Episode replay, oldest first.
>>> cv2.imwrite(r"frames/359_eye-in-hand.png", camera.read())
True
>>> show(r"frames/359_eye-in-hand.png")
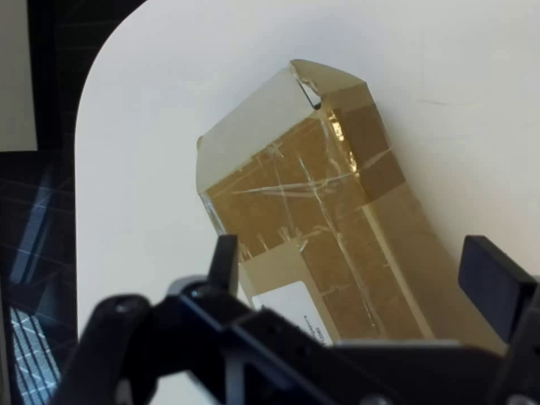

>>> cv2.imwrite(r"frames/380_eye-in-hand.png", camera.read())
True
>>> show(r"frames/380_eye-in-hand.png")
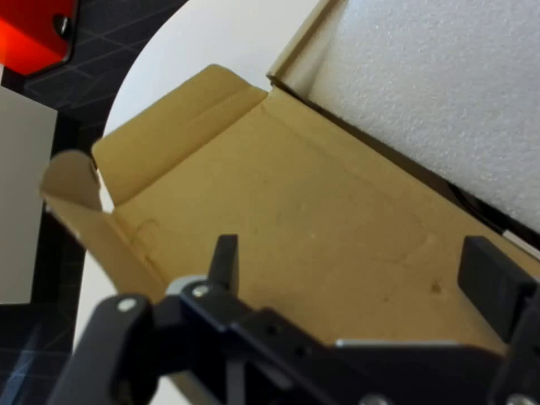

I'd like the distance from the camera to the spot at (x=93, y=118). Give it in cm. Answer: around 164.8 cm
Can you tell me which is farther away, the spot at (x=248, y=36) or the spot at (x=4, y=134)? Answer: the spot at (x=4, y=134)
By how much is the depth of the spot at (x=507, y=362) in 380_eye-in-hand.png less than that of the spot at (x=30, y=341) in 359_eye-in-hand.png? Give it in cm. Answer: 195.5 cm
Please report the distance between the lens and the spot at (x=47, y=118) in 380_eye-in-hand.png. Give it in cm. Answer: around 159.7 cm
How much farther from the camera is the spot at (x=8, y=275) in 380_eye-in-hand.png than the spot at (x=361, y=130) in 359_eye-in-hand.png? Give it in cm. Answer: 118.2 cm
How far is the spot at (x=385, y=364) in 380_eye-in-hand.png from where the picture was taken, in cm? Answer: around 8.9 cm
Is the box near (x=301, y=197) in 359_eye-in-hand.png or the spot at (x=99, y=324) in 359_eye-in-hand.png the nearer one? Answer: the spot at (x=99, y=324) in 359_eye-in-hand.png
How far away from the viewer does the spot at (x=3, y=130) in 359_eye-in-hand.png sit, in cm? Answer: around 145.5 cm
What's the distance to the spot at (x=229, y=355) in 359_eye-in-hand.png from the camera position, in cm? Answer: around 9.5 cm
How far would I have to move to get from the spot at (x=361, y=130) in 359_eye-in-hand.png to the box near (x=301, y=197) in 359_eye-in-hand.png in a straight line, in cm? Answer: around 4.9 cm
